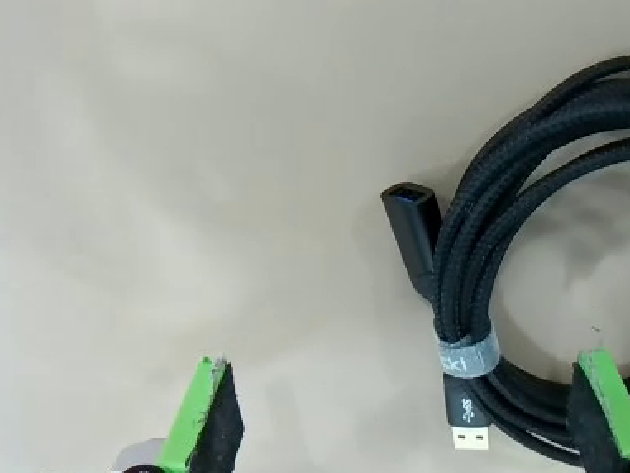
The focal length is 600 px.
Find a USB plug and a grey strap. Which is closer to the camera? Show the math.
USB plug: at (468, 430), depth ~ 18.8 cm
Grey strap: at (462, 358), depth ~ 16.1 cm
Depths: 16.1 < 18.8
Closer to the camera: grey strap
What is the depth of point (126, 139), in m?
0.166
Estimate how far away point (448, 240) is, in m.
0.154
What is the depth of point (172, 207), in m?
0.172
